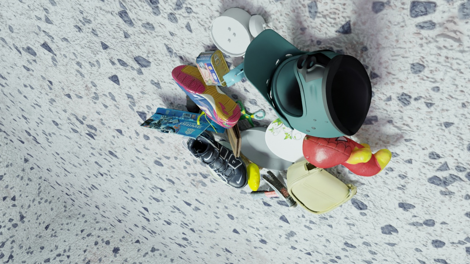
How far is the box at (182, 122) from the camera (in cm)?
111.7
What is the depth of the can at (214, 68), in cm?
92.4
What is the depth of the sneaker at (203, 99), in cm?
99.7
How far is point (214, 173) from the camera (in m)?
1.179
